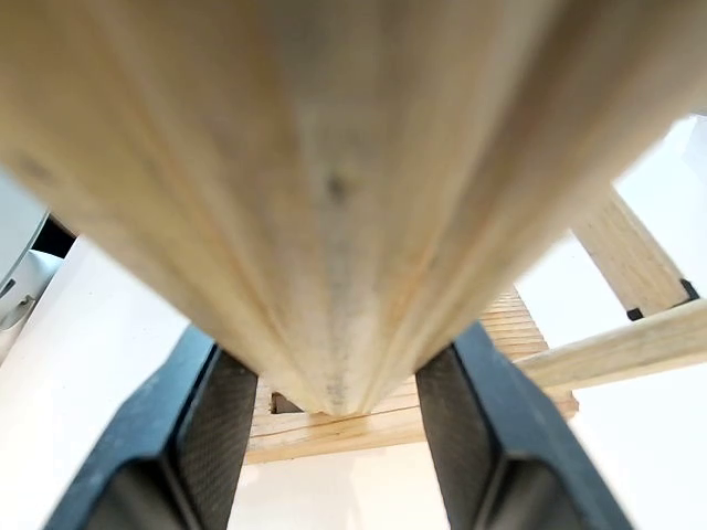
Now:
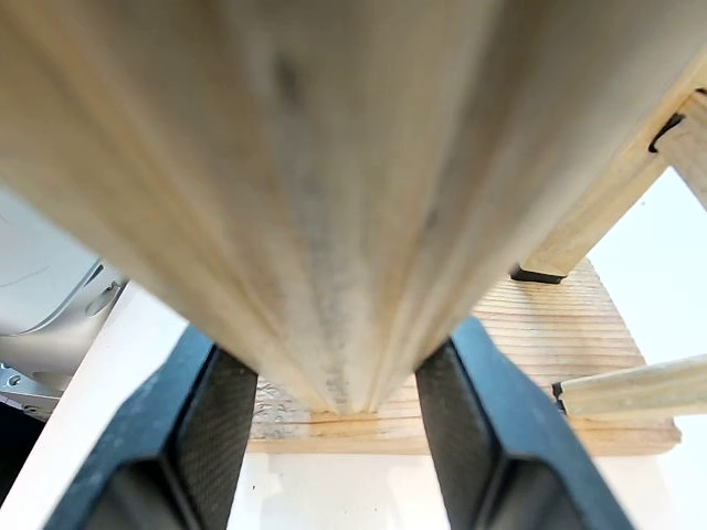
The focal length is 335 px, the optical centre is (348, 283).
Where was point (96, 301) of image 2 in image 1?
[11, 315]
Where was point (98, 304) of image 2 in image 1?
[13, 317]
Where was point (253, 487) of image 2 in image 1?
hidden
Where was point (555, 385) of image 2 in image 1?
hidden
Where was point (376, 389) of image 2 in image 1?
on the gripper
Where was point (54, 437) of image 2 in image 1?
out of view
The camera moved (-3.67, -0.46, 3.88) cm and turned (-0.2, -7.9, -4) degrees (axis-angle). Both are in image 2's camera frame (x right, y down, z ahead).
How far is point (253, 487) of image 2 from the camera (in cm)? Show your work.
Match in image 1: hidden, so can't triangulate
Depth by eye ≈ 15.7 cm
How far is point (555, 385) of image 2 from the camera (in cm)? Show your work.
Match in image 1: hidden, so can't triangulate
Depth by eye ≈ 17.4 cm
